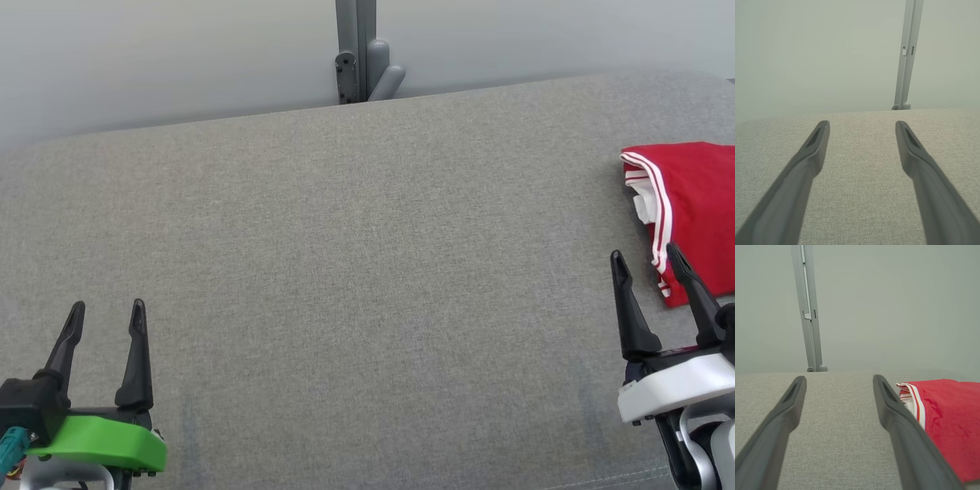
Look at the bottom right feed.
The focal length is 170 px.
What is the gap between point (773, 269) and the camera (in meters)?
0.601

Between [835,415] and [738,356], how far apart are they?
27.32 inches

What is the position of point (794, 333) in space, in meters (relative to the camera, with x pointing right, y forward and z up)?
(-0.282, 0.717, 0.151)

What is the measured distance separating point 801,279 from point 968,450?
699 millimetres

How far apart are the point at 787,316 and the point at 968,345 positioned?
80.1cm

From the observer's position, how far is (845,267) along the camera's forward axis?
634 mm

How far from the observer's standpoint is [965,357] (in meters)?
0.831

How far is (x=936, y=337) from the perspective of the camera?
0.782m

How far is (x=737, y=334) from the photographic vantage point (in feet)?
2.279

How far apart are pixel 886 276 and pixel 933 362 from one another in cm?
43.7

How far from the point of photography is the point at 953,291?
2.299 feet

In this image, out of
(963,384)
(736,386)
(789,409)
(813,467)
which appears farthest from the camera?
(736,386)

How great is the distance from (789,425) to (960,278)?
82.0 centimetres

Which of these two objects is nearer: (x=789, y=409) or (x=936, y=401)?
(x=789, y=409)

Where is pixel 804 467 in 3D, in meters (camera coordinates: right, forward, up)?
(-0.074, 0.231, -0.143)

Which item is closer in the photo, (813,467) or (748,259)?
(813,467)

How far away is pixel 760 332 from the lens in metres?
0.701

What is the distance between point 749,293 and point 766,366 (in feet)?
1.100

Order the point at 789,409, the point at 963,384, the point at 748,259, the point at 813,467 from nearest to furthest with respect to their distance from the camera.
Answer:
1. the point at 789,409
2. the point at 813,467
3. the point at 963,384
4. the point at 748,259

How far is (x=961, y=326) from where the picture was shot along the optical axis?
30.18 inches

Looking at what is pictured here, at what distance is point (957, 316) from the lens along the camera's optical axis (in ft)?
2.442

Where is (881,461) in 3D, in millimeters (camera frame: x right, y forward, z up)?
(34, 249, -135)
